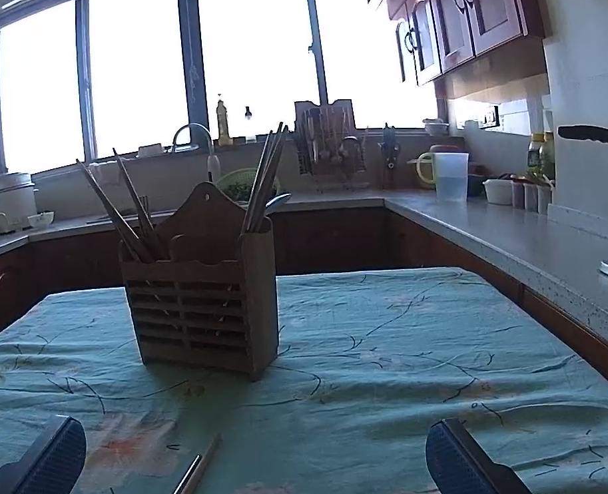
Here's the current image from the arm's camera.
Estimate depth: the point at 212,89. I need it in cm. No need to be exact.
Close to 213 cm.
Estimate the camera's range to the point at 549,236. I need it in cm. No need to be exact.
Somewhere near 69 cm.
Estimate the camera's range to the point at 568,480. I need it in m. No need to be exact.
Somewhere near 0.19 m.
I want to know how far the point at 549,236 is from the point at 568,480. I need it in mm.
approx 614 mm
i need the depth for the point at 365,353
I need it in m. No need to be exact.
Roughly 0.39 m.
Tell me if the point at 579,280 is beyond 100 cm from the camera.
Nope.
